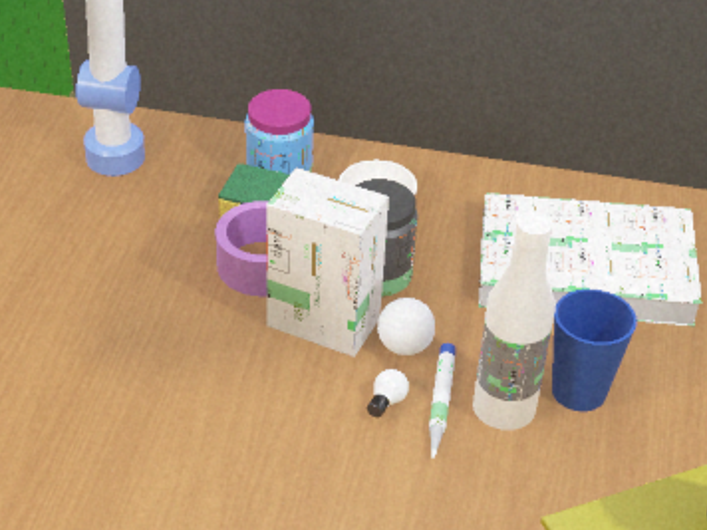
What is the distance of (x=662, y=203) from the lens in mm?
1631

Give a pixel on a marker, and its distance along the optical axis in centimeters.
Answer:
[441, 396], 137.7 centimeters

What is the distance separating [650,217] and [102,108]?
0.61 m

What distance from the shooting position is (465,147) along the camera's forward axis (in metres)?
2.10

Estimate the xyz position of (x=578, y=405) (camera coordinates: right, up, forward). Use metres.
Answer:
(0.214, -0.135, 1.384)

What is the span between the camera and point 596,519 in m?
1.07

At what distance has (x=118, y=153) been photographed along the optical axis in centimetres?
161.3

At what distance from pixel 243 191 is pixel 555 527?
62.8 cm

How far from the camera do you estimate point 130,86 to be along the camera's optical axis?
157.5cm

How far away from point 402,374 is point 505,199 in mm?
288

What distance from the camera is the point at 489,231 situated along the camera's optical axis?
1535 millimetres

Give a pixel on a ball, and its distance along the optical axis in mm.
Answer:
(406, 326), 1399 mm

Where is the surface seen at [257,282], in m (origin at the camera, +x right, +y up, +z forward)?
(-0.100, -0.019, 1.482)

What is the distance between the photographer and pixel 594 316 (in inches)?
54.48

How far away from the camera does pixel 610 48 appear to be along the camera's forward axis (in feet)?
6.40

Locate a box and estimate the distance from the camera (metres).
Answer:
(324, 261), 1.367 metres
